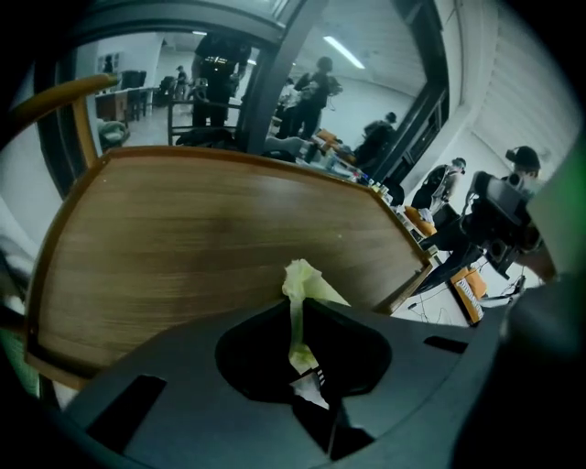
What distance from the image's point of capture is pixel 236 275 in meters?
0.116

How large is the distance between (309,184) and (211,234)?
0.206 m

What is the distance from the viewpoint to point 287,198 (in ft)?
0.699

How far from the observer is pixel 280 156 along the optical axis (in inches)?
36.79

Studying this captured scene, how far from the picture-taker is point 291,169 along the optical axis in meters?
0.268

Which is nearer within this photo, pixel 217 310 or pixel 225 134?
pixel 217 310

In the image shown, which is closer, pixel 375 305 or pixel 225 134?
pixel 375 305

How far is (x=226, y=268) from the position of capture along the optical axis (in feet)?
0.379

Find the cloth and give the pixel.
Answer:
(302, 289)

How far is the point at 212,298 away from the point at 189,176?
0.539 feet

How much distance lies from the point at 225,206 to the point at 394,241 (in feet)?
1.107

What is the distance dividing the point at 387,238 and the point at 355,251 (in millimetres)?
131

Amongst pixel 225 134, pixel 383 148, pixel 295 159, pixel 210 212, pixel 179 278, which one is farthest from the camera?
pixel 383 148

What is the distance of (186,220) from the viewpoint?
0.123 m

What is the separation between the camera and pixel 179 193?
0.135 m

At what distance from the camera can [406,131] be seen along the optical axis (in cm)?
115.6

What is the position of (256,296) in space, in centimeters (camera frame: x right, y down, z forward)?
(-3.4, 5.6, 11.3)

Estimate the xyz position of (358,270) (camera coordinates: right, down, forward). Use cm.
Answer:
(8.7, 5.3, 18.0)
